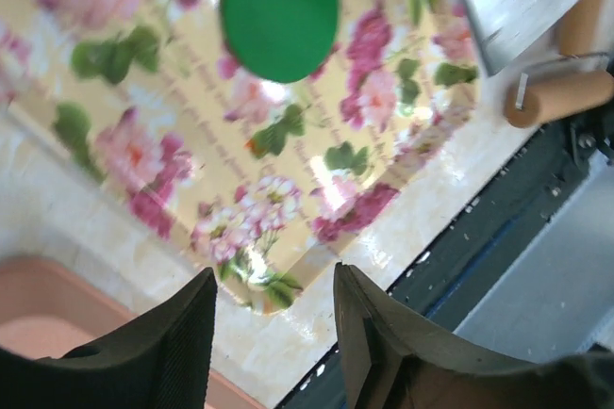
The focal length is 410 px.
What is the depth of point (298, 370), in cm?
31.5
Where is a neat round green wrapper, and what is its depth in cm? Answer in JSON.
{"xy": [281, 28], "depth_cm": 19.4}
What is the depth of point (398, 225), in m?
0.310
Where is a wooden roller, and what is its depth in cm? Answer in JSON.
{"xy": [558, 97], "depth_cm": 30.6}
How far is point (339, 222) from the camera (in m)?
0.269
